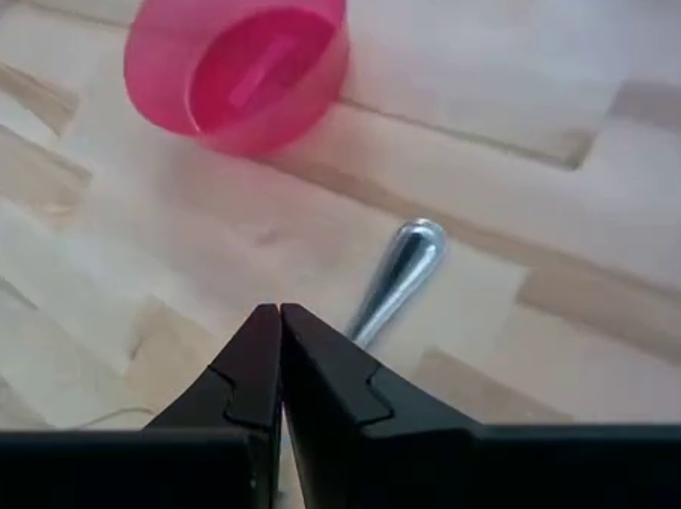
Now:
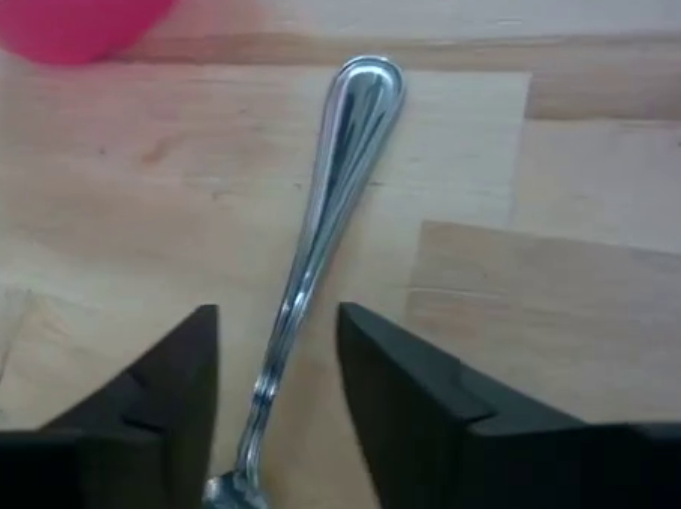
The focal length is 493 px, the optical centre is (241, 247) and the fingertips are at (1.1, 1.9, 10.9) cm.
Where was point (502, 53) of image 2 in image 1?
[515, 249]
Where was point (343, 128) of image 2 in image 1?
[398, 264]
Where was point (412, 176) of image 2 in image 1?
[431, 315]
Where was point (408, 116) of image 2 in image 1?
[441, 271]
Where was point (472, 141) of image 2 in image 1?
[476, 304]
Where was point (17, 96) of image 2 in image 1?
[186, 164]
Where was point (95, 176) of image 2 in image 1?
[225, 241]
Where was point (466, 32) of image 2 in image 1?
[497, 225]
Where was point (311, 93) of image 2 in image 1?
[380, 230]
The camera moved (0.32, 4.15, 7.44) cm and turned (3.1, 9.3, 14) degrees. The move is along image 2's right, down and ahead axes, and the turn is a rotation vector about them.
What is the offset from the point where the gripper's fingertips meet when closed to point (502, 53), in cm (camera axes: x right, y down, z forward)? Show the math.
Match in image 1: (515, 249)
Lens distortion: small
With the camera's turn undone = (515, 249) rotated by (-3.1, -9.3, -14) degrees = (415, 222)
Shift in y = 222 - 53 = 169 px
Pixels from centre = 222 - 247 = -25 px
Depth = (focal length * move down - pixels from centre * move ahead) / shift = (493 * 4.15 - (-25) * 7.44) / 169 = (2045.95 - (-186)) / 169 = 2231.95 / 169 = 13.2 cm
Right of the camera = (x - centre x) * depth / focal length = (502 - 241) * 13.2 / 493 = 7.0 cm
Down from the camera = (y - centre y) * depth / focal length = (53 - 247) * 13.2 / 493 = -5.2 cm
From the fingertips = (right, down, depth) - fingertips = (7.0, -5.2, 13.2) - (1.1, 1.9, 10.9) = (5.9, -7.1, 2.3) cm
Between the fingers? no
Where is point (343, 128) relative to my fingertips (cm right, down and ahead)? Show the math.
Match in image 1: (398, 264)
Lens distortion: small
With the camera's turn undone = (398, 264) rotated by (-3.1, -9.3, -14) degrees = (317, 262)
Shift in y = 262 - 128 = 134 px
Pixels from centre = 262 - 247 = 15 px
Depth = (focal length * move down - pixels from centre * move ahead) / shift = (493 * 4.15 - 15 * 7.44) / 134 = (2045.95 - 111.6) / 134 = 1934.35 / 134 = 14.4 cm
Right of the camera = (x - centre x) * depth / focal length = (343 - 241) * 14.4 / 493 = 3.0 cm
Down from the camera = (y - centre y) * depth / focal length = (128 - 247) * 14.4 / 493 = -3.5 cm
From the fingertips = (right, down, depth) - fingertips = (3.0, -3.5, 14.4) - (1.1, 1.9, 10.9) = (1.9, -5.4, 3.5) cm
Between the fingers? no
